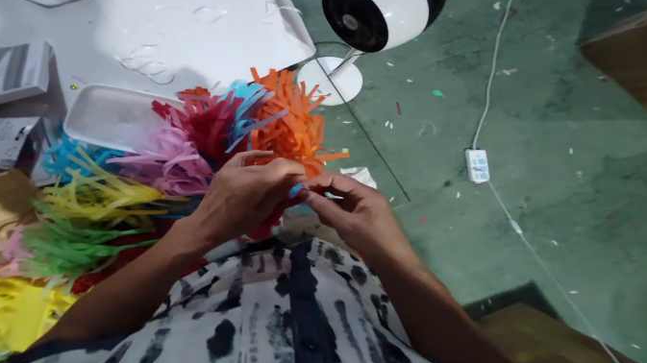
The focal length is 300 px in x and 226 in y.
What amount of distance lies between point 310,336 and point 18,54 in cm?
65.2

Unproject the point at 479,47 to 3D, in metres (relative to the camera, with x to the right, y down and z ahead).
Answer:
(0.712, -0.834, 1.534)

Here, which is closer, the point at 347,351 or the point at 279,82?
the point at 347,351

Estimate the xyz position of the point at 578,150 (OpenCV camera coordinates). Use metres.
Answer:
(1.183, -0.225, 1.811)

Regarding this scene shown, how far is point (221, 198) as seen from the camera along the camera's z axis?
11.34 inches

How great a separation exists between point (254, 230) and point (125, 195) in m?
0.229

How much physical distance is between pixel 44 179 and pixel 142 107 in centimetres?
22.4

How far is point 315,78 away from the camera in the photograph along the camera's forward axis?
4.198 feet

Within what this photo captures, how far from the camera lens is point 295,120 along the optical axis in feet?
1.632

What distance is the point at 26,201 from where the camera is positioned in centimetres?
40.6

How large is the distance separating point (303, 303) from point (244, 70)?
0.460 metres

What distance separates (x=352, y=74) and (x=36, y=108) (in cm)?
118.0

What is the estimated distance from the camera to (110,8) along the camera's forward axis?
0.405 metres

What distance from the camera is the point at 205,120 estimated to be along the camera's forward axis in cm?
42.7

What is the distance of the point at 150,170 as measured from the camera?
427 millimetres

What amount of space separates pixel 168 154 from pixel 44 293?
13.68 inches

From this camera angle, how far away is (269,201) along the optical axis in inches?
11.93

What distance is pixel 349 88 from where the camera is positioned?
132.3cm

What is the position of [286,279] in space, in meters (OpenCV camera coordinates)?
(-0.051, 0.163, 0.414)
